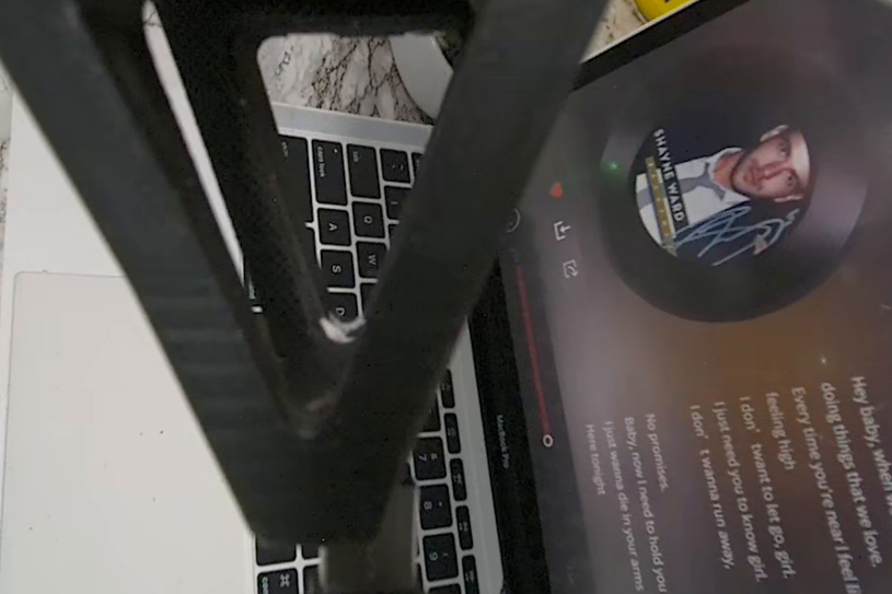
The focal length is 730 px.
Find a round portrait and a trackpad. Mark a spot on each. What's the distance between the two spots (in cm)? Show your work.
Round portrait: pixel (730, 201), depth ~ 28.6 cm
Trackpad: pixel (125, 544), depth ~ 26.3 cm
Difference in the image plane ~ 25.6 cm
Depth difference = 28.6 - 26.3 = 2.3 cm
Straight-line distance = sqrt(difference in the image plane**2 + depth difference**2) = sqrt(25.6**2 + 2.3**2) = 25.7 cm
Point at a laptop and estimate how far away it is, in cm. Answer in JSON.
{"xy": [789, 544], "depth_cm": 25.4}
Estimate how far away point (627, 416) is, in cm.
30.4
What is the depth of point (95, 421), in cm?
27.1
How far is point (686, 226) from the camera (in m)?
0.297
